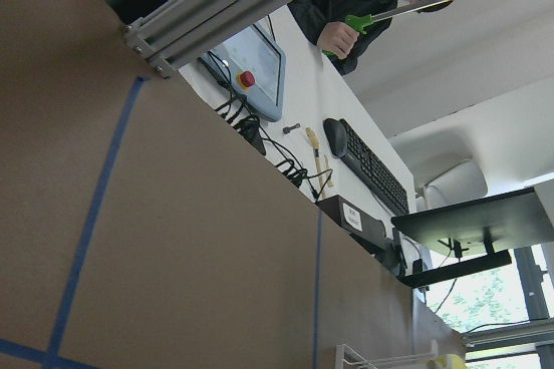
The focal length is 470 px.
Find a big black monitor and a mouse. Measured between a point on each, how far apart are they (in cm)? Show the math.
Big black monitor: pixel (489, 226), depth ≈ 113.7 cm
Mouse: pixel (335, 130), depth ≈ 124.0 cm
Difference across the image ≈ 45.1 cm
Depth difference = 124.0 − 113.7 = 10.3 cm
Distance = √(difference across the image² + depth difference²) = √(45.1² + 10.3²) = 46.3 cm
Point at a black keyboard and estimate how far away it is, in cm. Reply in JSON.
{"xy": [362, 160], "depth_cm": 136.9}
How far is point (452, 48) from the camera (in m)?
2.393
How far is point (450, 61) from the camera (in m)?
2.423
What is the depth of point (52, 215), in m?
0.426
